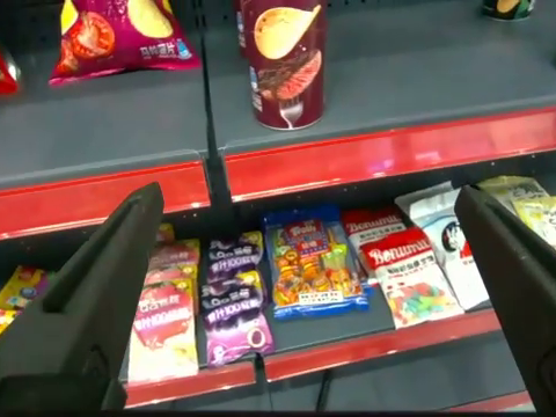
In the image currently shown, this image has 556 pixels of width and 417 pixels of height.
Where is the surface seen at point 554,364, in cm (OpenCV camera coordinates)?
(6.1, 3.4, 8.0)

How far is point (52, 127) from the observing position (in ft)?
1.198

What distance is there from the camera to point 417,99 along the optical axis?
13.70 inches

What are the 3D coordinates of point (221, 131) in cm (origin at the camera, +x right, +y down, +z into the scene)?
(-4.9, -6.9, 34.0)

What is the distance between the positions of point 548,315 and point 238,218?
0.708m

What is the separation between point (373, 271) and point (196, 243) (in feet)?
1.139

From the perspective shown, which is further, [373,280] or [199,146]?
[373,280]

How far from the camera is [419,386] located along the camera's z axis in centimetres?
93.4

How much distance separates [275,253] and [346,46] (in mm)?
384

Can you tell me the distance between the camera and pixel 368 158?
32.7cm

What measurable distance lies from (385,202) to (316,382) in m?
0.498

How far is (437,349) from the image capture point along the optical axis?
98.9 cm

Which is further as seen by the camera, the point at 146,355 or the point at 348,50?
the point at 146,355

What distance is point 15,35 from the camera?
499 mm

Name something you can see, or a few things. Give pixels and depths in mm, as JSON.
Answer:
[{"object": "maroon can", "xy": [284, 70], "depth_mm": 297}]

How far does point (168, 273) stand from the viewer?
2.263 feet

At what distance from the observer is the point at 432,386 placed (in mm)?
932

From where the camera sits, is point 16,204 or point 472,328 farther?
point 472,328
